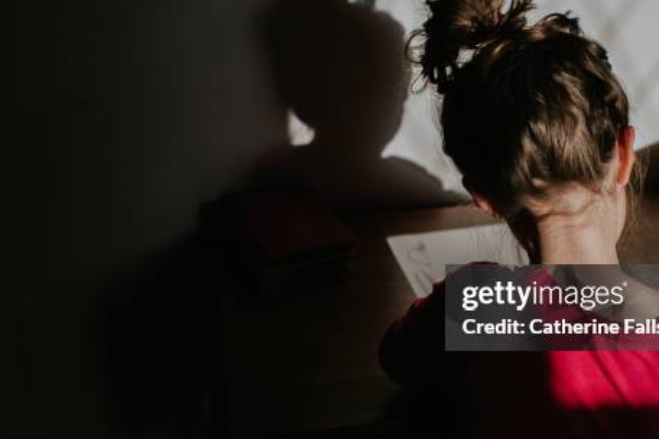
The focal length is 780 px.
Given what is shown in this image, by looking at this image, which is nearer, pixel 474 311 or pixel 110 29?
pixel 474 311

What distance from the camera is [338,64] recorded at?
1.24 metres

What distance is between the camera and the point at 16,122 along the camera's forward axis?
121cm

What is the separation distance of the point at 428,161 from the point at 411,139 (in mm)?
55

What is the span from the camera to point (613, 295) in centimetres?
86

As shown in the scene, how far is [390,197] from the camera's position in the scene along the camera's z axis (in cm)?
137

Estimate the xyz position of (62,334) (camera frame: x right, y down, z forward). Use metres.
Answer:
(-0.47, 0.20, 1.41)

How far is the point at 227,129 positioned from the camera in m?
1.26

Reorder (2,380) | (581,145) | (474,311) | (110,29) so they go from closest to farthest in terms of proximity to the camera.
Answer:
(581,145) < (474,311) < (110,29) < (2,380)

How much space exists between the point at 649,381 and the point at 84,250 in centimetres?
92

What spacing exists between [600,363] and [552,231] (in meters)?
0.15

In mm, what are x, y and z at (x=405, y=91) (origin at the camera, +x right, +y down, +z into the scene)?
(124, -210, 1278)

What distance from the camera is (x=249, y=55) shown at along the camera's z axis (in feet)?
3.97

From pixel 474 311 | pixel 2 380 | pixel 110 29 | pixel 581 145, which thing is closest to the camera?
pixel 581 145

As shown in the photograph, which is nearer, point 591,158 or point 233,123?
point 591,158

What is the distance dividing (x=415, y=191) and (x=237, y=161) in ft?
1.04

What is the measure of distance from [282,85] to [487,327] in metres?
0.52

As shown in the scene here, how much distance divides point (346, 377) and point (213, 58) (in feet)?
1.72

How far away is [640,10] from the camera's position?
4.19 ft

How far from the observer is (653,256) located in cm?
122

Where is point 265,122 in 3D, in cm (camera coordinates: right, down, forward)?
(-10, -16, 127)

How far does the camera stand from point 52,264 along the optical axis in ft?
4.39
